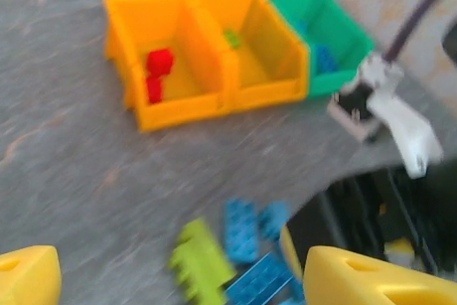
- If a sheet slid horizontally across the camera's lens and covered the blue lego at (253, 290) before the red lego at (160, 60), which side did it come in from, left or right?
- Right.
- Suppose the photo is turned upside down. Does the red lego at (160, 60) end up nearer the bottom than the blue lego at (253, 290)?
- Yes.
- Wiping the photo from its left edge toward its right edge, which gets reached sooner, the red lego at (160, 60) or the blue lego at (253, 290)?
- The red lego.
